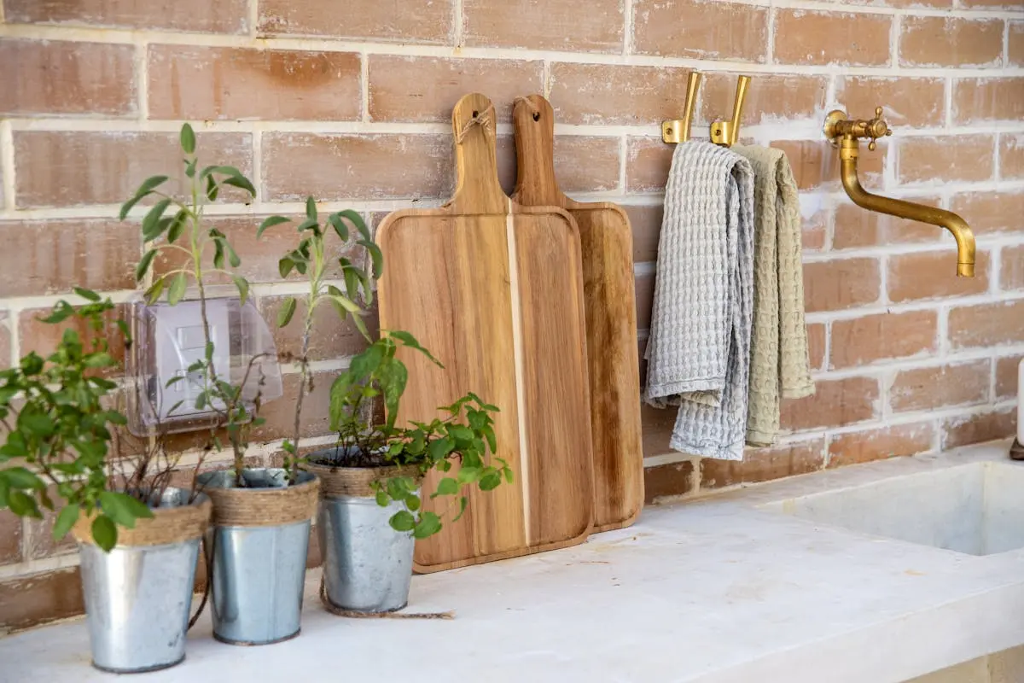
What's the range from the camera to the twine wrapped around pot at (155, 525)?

About 1.43 m.

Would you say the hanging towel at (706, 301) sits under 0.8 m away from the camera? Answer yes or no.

No.

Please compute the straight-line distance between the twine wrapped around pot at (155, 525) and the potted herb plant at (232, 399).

About 0.15 m.

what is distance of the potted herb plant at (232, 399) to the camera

About 1.54 m.

